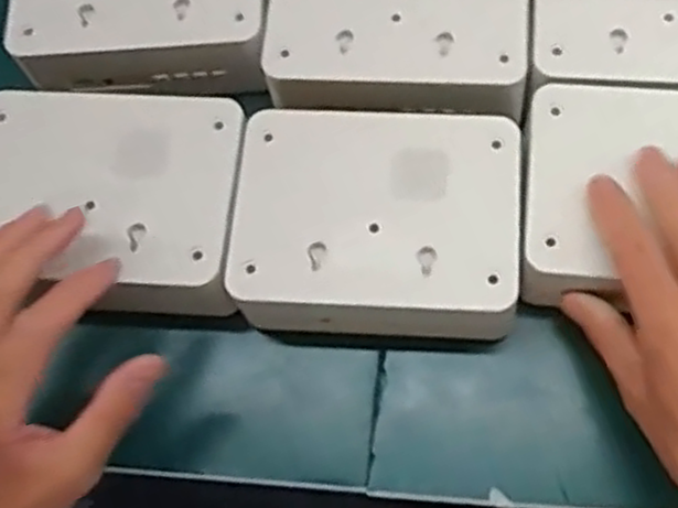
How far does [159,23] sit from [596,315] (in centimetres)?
27.5

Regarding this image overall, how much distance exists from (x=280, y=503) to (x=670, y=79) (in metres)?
0.419

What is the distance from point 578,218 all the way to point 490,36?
0.110 meters

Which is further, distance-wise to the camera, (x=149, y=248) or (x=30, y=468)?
(x=149, y=248)

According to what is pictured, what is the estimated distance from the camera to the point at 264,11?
447 millimetres

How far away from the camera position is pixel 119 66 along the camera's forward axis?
1.502 ft

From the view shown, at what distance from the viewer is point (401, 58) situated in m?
0.426

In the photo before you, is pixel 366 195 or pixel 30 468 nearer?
pixel 30 468

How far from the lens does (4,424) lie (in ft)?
1.166

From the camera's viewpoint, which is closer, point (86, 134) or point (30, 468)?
point (30, 468)

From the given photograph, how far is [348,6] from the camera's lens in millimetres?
437

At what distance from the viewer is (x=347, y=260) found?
39.5 cm

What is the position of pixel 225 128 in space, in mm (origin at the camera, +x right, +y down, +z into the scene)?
(-58, -64, 424)

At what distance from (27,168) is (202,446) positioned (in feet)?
0.542

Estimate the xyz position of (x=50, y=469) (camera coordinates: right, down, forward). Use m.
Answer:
(-0.124, 0.093, 0.367)

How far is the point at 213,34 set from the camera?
0.441 meters

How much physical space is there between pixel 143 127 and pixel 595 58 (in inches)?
9.20

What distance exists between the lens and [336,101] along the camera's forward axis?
422 millimetres

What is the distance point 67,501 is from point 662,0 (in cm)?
37.9

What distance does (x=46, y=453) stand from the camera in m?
0.366

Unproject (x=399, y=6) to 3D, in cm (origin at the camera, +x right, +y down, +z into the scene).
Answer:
(3.2, -13.2, 43.4)
